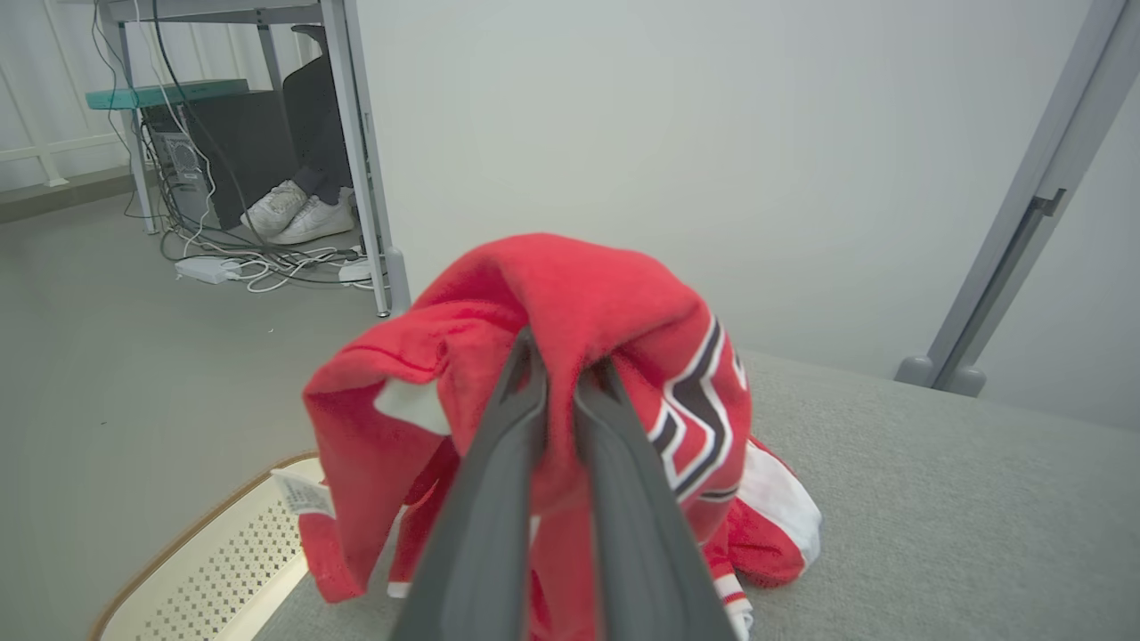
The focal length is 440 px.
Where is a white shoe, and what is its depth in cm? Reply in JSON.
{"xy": [279, 206], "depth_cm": 142.5}
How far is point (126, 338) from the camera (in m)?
1.041
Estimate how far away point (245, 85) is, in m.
1.615
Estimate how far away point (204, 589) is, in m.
0.421
